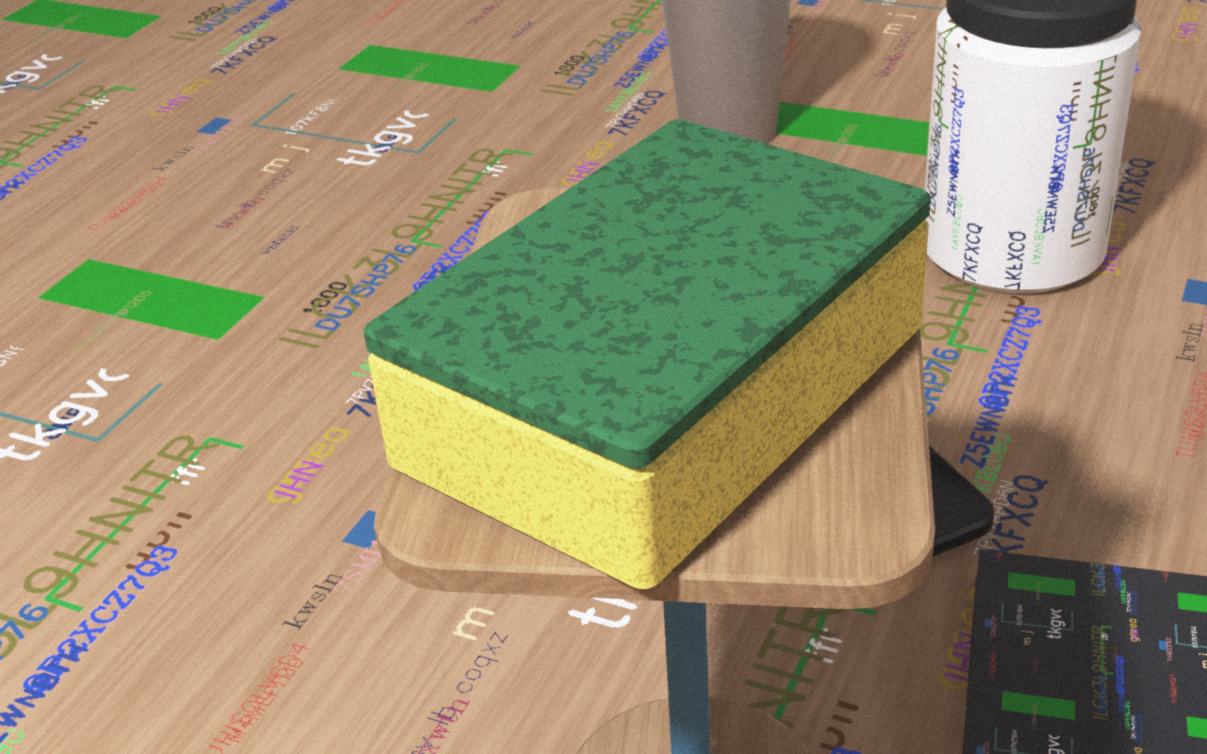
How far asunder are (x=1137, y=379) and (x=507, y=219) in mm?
315

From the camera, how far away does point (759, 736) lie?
463 millimetres

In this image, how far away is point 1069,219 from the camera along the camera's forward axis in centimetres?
63.5

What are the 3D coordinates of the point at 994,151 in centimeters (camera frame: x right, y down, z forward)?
(15.9, -9.2, 62.1)

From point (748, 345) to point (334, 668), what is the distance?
0.268 metres

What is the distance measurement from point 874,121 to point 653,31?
173mm

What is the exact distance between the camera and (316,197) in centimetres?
77.1

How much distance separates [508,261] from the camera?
319 mm

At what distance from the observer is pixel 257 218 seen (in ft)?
2.487

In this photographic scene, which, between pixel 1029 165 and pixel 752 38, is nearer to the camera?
pixel 1029 165

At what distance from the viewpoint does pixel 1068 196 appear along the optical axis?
62.9cm

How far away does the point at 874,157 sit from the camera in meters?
0.769

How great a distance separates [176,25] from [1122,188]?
0.584m

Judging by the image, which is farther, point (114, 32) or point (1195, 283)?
point (114, 32)

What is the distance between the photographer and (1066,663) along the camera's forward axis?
0.471 m

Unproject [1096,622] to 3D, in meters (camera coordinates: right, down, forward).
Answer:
(0.156, 0.078, 0.485)

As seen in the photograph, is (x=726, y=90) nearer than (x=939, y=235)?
No
